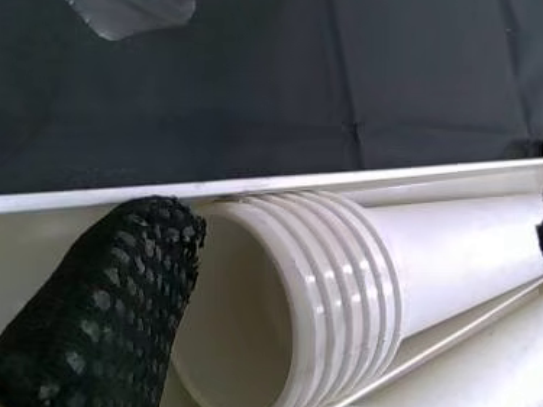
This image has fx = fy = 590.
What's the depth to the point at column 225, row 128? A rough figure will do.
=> 18 cm
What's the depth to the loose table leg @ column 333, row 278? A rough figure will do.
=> 11 cm
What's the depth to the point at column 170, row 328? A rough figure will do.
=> 9 cm
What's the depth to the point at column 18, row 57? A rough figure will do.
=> 14 cm
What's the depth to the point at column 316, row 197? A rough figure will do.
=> 13 cm
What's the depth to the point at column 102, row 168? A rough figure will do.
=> 15 cm
